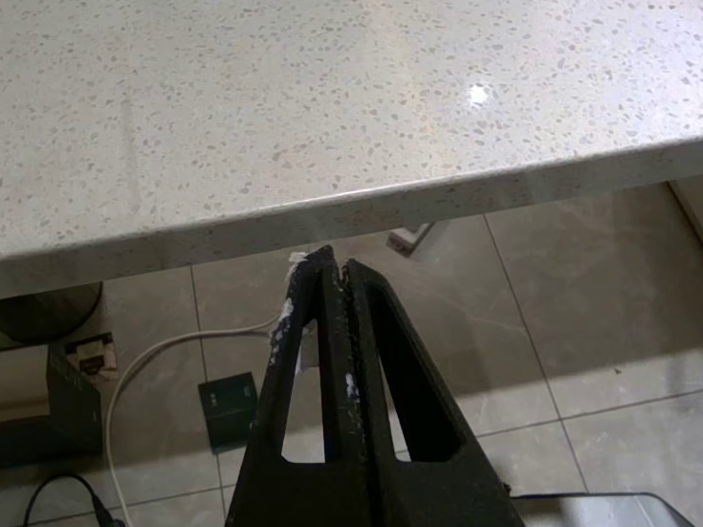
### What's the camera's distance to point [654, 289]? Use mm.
Around 1233 mm.

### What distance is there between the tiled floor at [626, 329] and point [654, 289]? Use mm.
Around 107 mm.

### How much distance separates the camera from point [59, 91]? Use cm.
I'd say 30.2 cm.

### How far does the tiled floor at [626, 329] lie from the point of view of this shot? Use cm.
119.0 cm, roughly.

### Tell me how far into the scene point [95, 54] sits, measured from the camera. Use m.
0.316 m or so.

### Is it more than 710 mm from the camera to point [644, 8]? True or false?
False.

